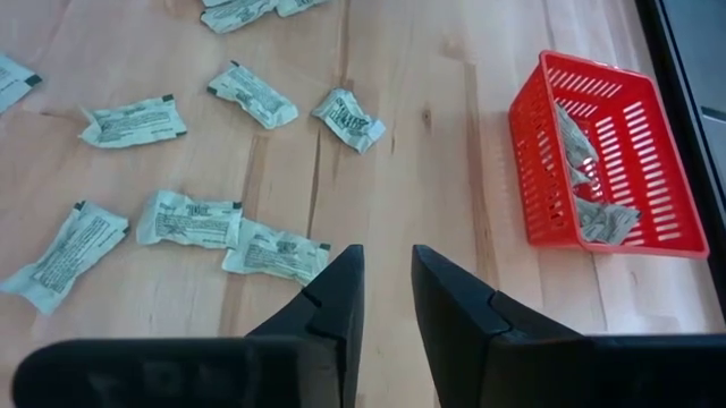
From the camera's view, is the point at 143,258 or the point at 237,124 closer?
the point at 143,258

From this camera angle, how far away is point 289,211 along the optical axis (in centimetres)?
23.7

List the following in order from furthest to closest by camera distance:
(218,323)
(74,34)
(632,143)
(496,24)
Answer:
(496,24) > (632,143) > (74,34) > (218,323)

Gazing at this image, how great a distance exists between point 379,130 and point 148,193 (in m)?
0.158

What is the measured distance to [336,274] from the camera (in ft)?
0.275

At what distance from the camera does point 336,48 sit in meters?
0.291

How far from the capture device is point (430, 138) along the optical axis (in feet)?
0.942

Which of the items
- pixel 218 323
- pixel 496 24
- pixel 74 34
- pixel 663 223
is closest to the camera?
pixel 218 323

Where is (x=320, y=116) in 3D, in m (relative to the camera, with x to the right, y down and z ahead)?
(-0.028, -0.061, 0.261)

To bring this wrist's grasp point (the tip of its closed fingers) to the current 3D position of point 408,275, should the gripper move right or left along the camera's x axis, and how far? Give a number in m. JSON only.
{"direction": "right", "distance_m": 0.022}

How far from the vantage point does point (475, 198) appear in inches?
11.02

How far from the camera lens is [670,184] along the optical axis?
27.5 centimetres

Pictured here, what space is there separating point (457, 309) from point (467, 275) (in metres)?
0.015

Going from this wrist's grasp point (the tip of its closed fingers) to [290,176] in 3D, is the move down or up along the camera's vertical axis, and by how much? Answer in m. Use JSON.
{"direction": "up", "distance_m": 0.036}

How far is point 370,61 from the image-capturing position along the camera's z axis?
11.65 inches

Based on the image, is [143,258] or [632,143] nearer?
[143,258]

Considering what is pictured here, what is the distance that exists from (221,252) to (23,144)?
126 millimetres

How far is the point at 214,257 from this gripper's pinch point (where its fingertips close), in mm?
144

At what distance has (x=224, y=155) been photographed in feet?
0.779

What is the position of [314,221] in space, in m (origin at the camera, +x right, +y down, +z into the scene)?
(-0.029, 0.012, 0.240)

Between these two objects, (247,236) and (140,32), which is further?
(140,32)

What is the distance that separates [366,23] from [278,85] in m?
0.102

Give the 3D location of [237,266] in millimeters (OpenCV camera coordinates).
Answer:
(-72, 37, 215)

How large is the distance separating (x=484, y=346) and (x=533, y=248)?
0.809 ft

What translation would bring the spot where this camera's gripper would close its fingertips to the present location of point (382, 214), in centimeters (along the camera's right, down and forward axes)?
(0.5, -1.0, 14.5)

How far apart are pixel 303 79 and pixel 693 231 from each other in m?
0.299

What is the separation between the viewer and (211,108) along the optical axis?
0.246 meters
